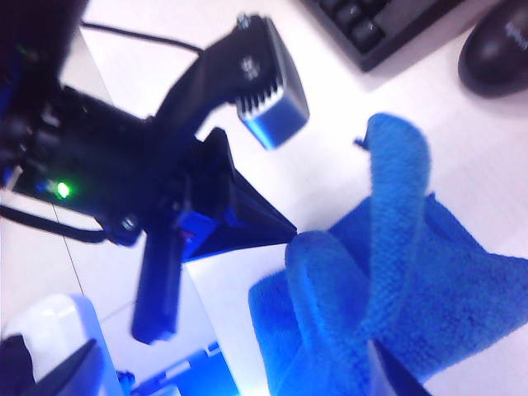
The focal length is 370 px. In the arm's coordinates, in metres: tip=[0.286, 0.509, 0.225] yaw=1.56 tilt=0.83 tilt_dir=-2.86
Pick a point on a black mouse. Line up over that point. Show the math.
Black mouse: at (493, 58)
Spot straight below the gripper: (338, 307)
Offset right in the image ≈ 0.107 m
Offset up in the image ≈ 0.158 m
Image right, in the arm's axes = (cos(yaw), sin(yaw)) = (cos(1.56), sin(1.56)) = (0.011, 1.000)
Image up, in the arm's axes = (-sin(yaw), cos(yaw)) = (-1.000, 0.011)
Move = offset right · image right + offset up · image up = 0.107 · (0.011, 1.000) + 0.158 · (-1.000, 0.011) = (-0.157, 0.109) m
Target = tip + move = (0.286, 0.509) + (-0.157, 0.109) = (0.129, 0.618) m
Distance to move = √((-0.157)² + 0.109²) = 0.191 m
Lined up to begin with (within 0.02 m)? 0.191 ≥ 0.02, so no
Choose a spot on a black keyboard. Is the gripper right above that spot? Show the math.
Black keyboard: at (371, 29)
Spot straight below the gripper: (338, 307)
Offset right in the image ≈ 0.033 m
Offset up in the image ≈ 0.191 m
Image right, in the arm's axes = (cos(yaw), sin(yaw)) = (cos(1.56), sin(1.56)) = (0.011, 1.000)
Image up, in the arm's axes = (-sin(yaw), cos(yaw)) = (-1.000, 0.011)
Move = offset right · image right + offset up · image up = 0.033 · (0.011, 1.000) + 0.191 · (-1.000, 0.011) = (-0.191, 0.035) m
Target = tip + move = (0.286, 0.509) + (-0.191, 0.035) = (0.095, 0.544) m
Distance to move = √((-0.191)² + 0.035²) = 0.194 m
Lined up (within 0.02 m)? 0.194 ≥ 0.02, so no
